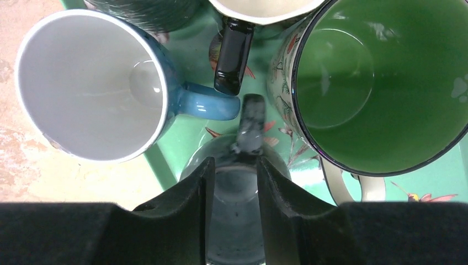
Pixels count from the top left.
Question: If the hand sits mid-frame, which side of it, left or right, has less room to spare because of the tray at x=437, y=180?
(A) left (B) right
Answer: (B)

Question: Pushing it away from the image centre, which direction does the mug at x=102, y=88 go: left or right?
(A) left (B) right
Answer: (A)

